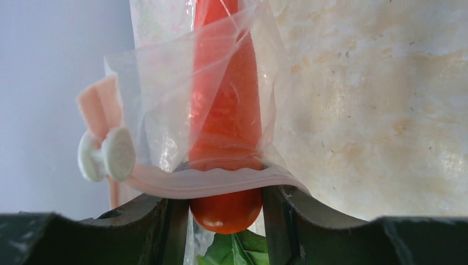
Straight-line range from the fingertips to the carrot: 35 millimetres.
